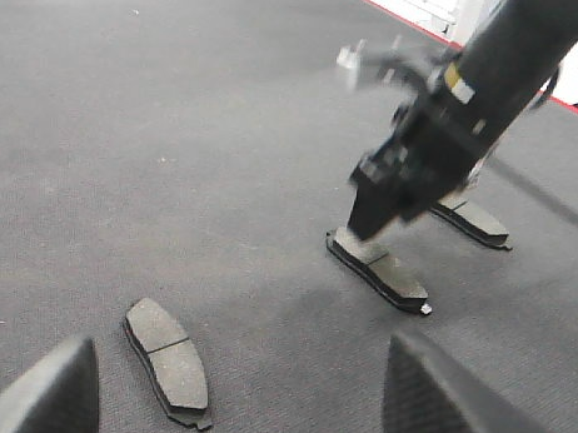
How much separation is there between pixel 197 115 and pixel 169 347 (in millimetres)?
360

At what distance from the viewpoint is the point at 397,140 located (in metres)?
0.46

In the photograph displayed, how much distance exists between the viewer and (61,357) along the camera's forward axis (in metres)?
0.11

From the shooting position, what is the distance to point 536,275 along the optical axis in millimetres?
582

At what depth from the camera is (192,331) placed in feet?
1.47

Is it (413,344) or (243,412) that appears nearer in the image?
(413,344)

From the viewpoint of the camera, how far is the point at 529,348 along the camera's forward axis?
1.658 feet

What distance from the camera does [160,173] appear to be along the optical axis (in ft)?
1.96

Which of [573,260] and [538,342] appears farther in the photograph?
[573,260]

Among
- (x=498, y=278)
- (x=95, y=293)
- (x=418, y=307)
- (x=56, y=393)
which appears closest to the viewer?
(x=56, y=393)

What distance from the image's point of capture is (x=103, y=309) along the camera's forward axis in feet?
1.46

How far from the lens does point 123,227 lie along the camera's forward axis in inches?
20.65

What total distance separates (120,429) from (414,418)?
1.017 feet

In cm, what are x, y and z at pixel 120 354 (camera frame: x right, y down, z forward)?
(-11.6, 9.5, 41.8)

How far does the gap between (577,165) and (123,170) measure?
0.54 meters

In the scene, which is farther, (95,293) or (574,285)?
(574,285)

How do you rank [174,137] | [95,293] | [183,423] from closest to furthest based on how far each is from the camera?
[183,423] < [95,293] < [174,137]

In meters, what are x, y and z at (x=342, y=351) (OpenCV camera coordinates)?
(0.039, 0.100, 0.462)

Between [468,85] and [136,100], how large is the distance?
41.8 cm

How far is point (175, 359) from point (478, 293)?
27.7 cm

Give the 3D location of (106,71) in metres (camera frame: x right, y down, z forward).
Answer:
(-0.226, -0.180, 0.756)

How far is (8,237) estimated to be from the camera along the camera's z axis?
48.7cm

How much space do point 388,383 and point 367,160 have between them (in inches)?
14.41
